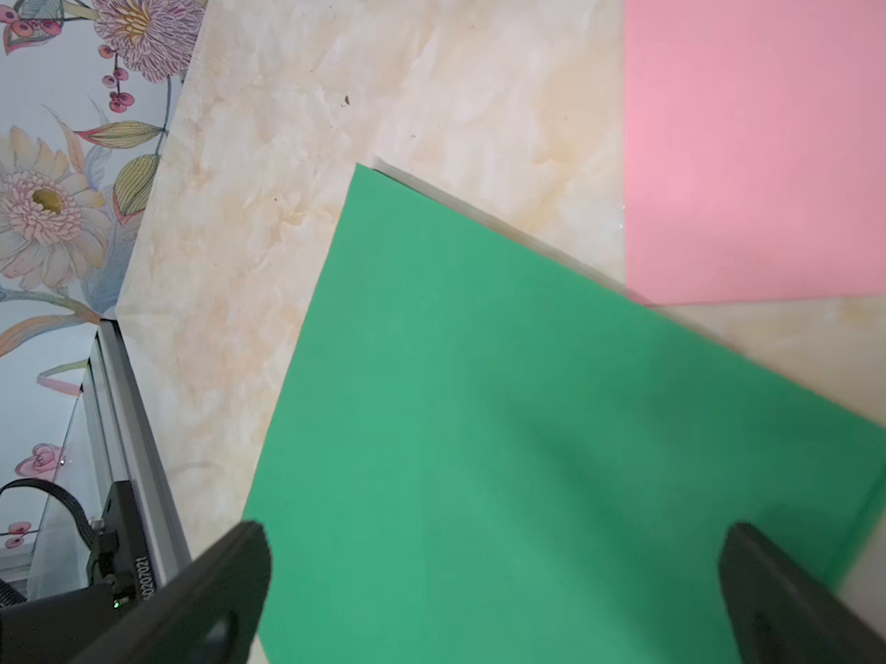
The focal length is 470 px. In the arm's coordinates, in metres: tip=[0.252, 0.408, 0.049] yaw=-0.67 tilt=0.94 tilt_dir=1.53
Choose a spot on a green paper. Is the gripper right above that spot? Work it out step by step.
Green paper: at (521, 450)
Spot straight below the gripper: (570, 531)
Offset right in the picture ≈ -0.015 m
Offset up in the picture ≈ 0.017 m
Picture right, in the arm's axes = (cos(yaw), sin(yaw)) = (cos(-0.67), sin(-0.67)) = (0.784, -0.621)
Picture up, in the arm's axes = (-sin(yaw), cos(yaw)) = (0.621, 0.784)
Move = offset right · picture right + offset up · picture up = -0.015 · (0.784, -0.621) + 0.017 · (0.621, 0.784) = (-0.001, 0.023) m
Goal = tip + move = (0.252, 0.408) + (-0.001, 0.023) = (0.251, 0.431) m
Length of the move = √((-0.001)² + 0.023²) = 0.023 m
Lined up (within 0.02 m)? 0.023 ≥ 0.02, so no
